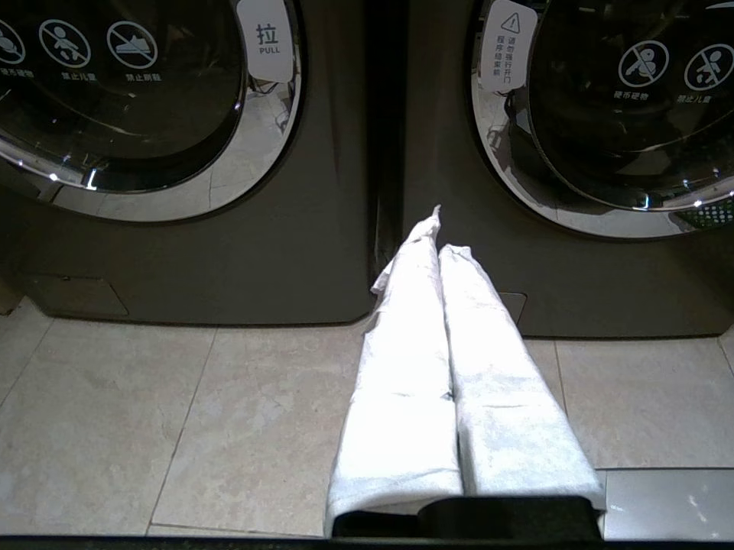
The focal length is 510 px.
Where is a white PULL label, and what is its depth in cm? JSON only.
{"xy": [511, 21], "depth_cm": 54.5}
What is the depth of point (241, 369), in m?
0.957
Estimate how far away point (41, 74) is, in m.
0.610
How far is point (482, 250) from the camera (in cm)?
81.4
